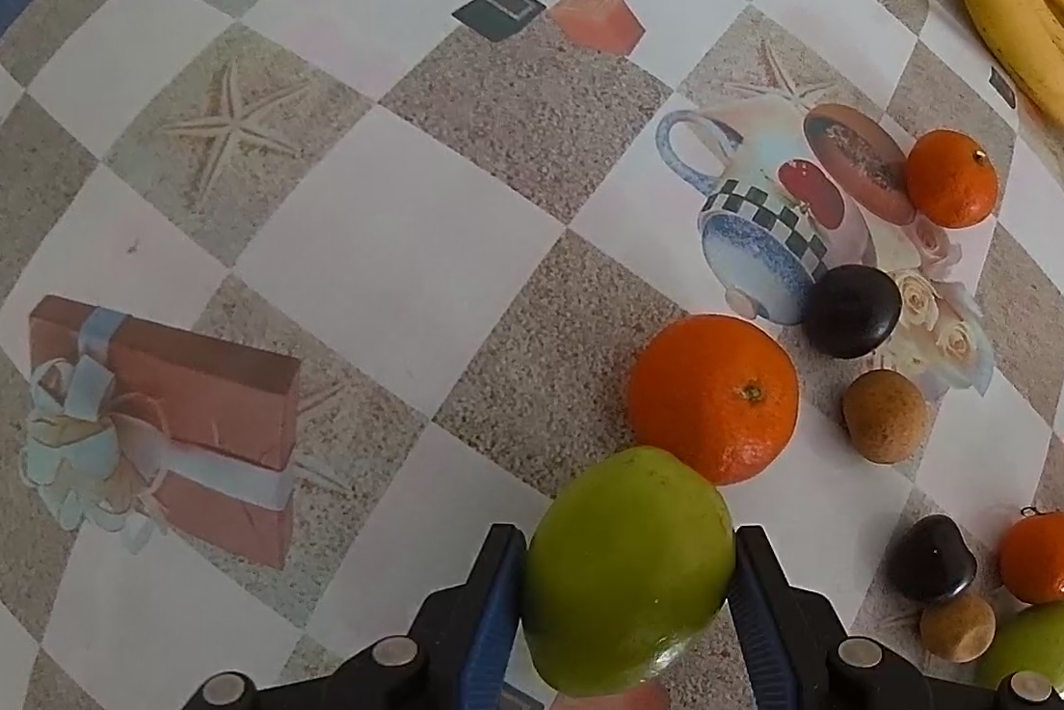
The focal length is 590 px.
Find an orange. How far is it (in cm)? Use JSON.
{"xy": [713, 396], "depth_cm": 12.0}
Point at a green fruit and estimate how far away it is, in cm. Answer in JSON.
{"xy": [629, 573], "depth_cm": 9.5}
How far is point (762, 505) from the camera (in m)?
0.15
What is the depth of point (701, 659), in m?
0.14
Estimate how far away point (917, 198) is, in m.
0.18
